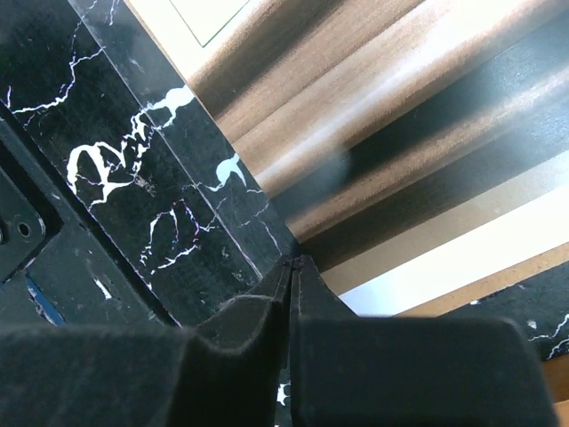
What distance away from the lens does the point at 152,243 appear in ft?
0.593

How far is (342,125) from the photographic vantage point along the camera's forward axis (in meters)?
0.128

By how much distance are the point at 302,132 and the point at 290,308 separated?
0.066 meters

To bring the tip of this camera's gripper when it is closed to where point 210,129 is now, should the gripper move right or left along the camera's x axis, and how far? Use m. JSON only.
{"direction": "left", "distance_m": 0.031}

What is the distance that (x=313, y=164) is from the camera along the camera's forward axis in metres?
0.137

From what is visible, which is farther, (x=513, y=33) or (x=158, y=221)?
(x=158, y=221)

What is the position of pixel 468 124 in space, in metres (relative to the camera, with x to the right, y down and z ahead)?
(0.056, -0.027, 0.114)

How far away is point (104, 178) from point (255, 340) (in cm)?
14.4

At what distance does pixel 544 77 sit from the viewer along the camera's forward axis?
0.338 feet

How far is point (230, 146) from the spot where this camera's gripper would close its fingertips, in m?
0.051

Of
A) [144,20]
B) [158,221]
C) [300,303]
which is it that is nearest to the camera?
[300,303]

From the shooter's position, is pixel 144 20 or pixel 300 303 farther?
pixel 144 20

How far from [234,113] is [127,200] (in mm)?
70

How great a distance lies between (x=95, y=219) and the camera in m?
0.188

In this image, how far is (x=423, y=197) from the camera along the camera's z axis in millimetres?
126

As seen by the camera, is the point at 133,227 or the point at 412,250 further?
the point at 133,227

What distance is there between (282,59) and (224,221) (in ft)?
0.224

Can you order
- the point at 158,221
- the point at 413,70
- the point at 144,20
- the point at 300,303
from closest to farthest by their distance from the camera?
the point at 300,303, the point at 413,70, the point at 144,20, the point at 158,221

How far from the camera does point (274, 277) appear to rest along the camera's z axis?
11.8cm

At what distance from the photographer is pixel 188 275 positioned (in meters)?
0.179

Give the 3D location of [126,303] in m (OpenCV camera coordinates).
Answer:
(-0.080, 0.046, 0.202)

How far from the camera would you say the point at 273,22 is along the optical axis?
4.98 inches

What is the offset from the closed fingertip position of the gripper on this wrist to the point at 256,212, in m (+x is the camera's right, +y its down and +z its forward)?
(-0.014, -0.020, 0.006)

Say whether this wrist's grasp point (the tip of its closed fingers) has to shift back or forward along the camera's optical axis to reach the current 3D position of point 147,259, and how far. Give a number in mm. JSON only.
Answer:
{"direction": "forward", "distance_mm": 36}

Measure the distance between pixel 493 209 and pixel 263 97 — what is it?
3.37 inches

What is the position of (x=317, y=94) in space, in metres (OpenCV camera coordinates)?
(0.011, -0.039, 0.128)

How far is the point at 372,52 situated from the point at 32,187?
0.579ft
